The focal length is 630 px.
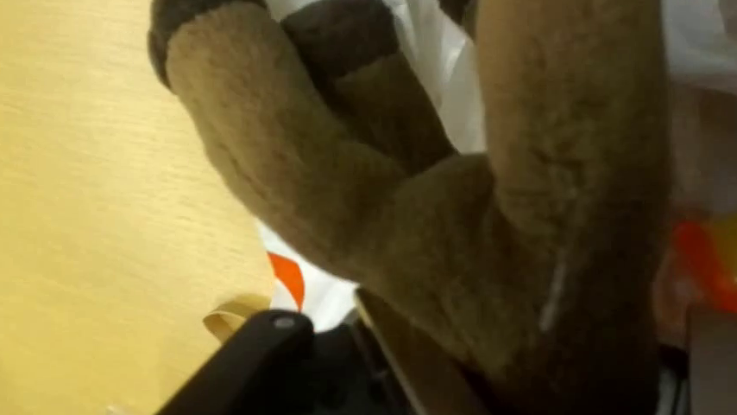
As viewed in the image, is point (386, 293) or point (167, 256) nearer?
point (386, 293)

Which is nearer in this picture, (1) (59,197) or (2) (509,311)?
(2) (509,311)

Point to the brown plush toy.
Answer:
(469, 240)

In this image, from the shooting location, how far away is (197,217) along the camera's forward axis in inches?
13.47

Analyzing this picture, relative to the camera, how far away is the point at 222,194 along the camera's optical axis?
32.9cm

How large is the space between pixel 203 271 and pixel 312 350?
9.88 inches

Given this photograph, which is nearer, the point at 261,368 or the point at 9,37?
the point at 261,368

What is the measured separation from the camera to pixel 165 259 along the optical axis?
0.364 m

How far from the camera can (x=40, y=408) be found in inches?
18.59

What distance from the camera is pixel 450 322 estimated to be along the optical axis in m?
0.101

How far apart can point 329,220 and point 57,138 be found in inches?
12.84

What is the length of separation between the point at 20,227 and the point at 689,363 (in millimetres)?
428

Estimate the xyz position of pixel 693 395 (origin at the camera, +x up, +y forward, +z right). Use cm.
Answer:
(-2.8, 9.5, 4.8)

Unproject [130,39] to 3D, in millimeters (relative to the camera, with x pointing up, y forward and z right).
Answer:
(88, 328, -125)

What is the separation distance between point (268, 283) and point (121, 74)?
139 millimetres

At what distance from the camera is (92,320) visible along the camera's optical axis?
1.355 feet

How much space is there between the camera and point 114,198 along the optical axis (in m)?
0.369

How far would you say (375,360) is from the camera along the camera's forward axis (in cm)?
11.5
